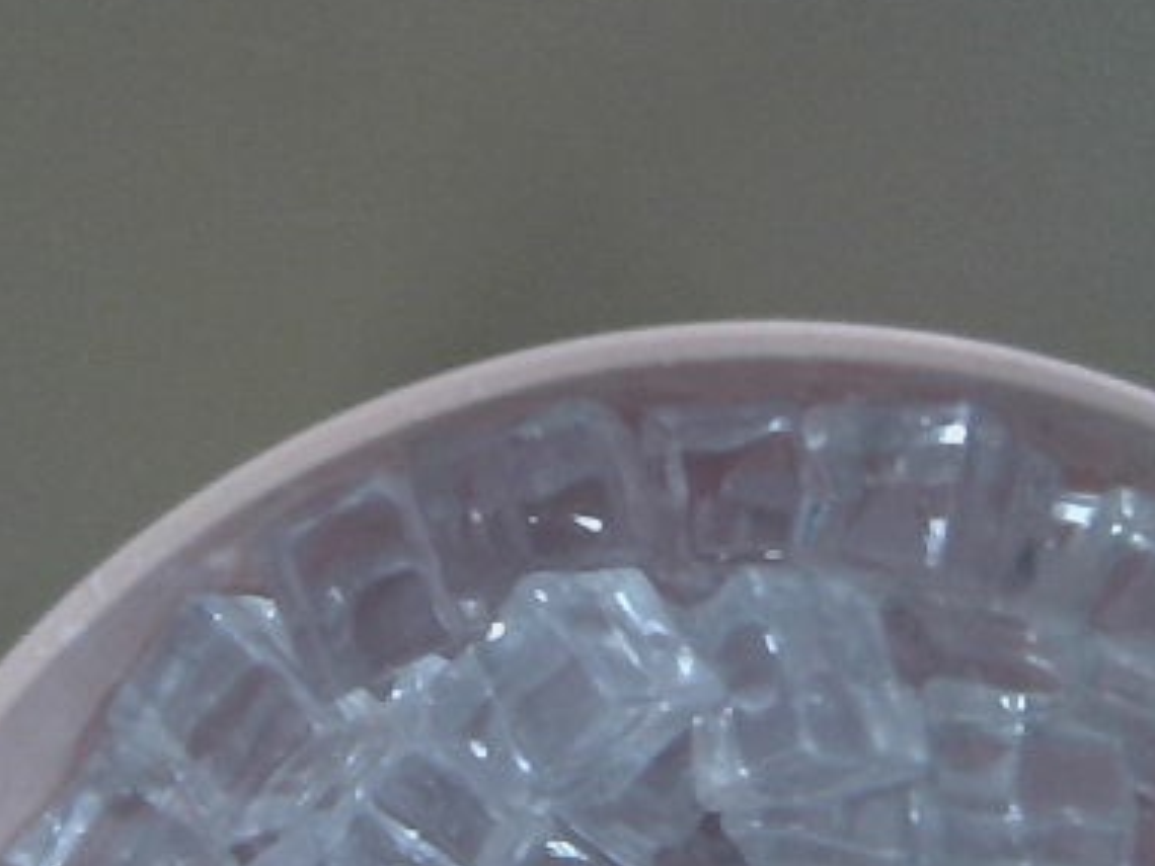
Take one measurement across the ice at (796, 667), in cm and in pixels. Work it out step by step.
Real span ≈ 2.9 cm
Opposite edges: (782, 568), (815, 800)
Apparent span = √((815 - 782)² + (800 - 568)²) = 234 px
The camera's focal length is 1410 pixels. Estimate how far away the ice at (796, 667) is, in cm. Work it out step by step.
Depth = focal length · real span / apparent span = 1410 · 2.9 / 234 = 17.5 cm
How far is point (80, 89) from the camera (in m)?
0.231
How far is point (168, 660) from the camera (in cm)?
17.0
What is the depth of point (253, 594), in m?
0.171
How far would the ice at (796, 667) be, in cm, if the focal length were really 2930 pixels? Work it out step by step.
Depth = focal length · real span / apparent span = 2930 · 2.9 / 234 = 36.3 cm
